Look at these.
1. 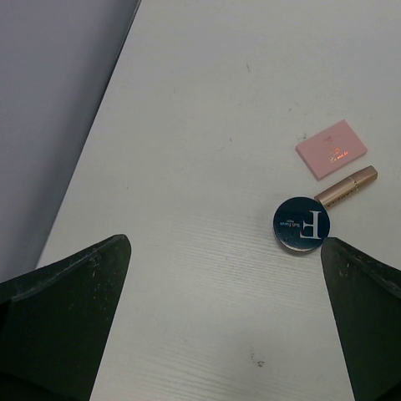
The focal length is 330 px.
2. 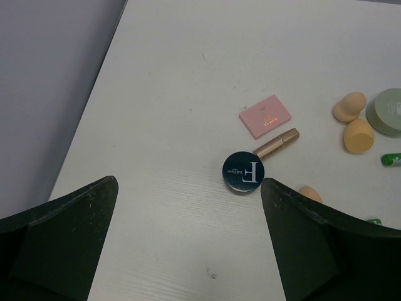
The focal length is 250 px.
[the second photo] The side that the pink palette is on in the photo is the right.
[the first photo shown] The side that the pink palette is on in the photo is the right.
